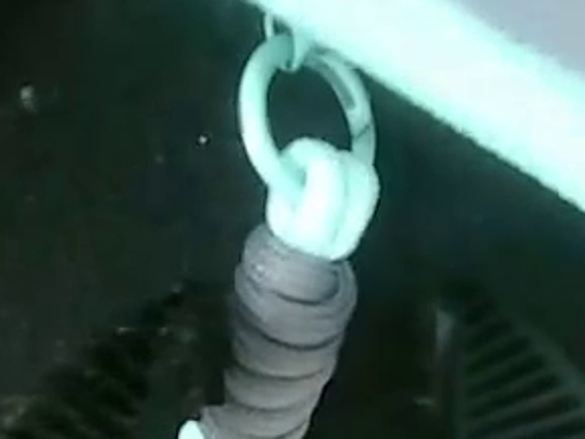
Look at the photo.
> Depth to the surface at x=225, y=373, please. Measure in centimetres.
13.0 centimetres
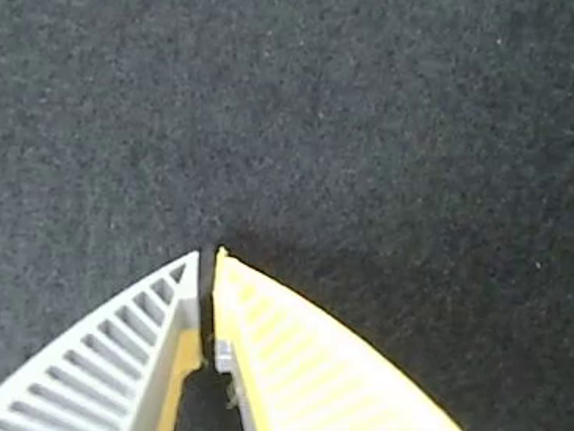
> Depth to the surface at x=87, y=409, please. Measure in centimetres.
9.7 centimetres
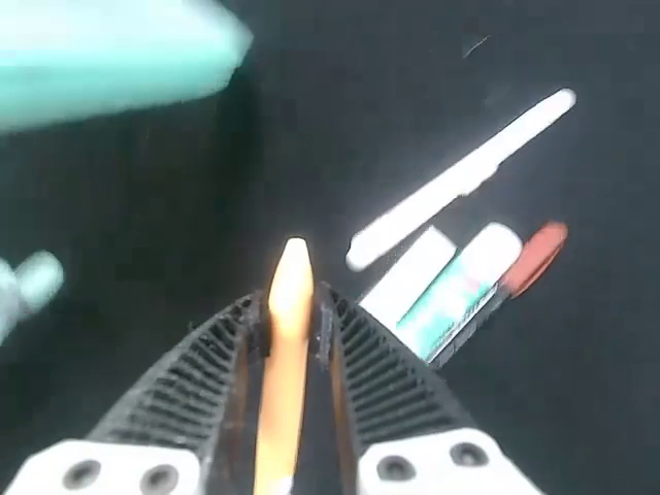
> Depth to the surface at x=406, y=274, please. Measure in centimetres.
21.3 centimetres
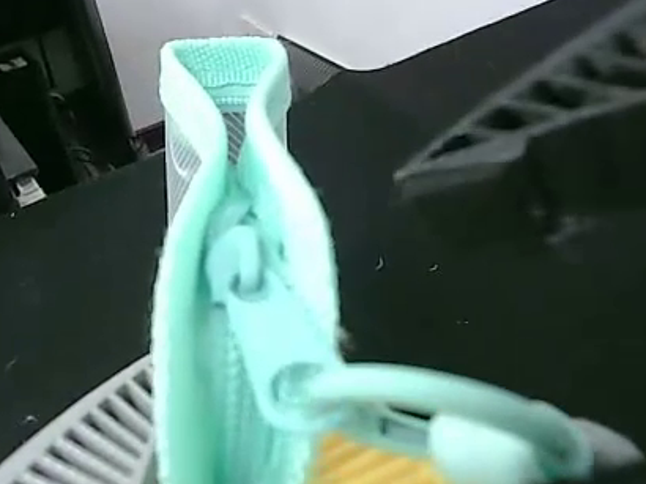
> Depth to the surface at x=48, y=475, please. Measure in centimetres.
9.2 centimetres
